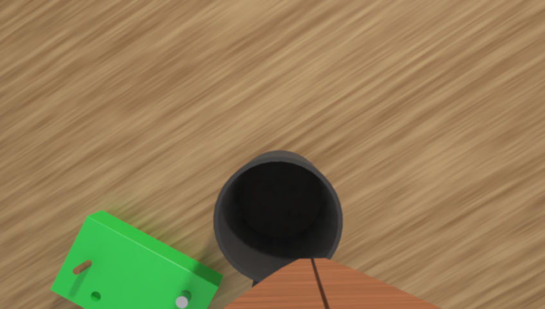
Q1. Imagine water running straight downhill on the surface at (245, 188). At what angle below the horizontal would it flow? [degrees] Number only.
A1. 0

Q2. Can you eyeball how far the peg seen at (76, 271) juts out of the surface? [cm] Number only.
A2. 2

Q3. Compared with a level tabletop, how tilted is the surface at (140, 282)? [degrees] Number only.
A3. 0

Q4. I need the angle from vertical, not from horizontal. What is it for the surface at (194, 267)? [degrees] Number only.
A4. 0

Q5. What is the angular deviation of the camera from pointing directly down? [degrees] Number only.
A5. 3

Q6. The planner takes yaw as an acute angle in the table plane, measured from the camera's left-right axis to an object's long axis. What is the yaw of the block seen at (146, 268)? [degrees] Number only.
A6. 28

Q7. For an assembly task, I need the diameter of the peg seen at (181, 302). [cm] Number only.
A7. 1

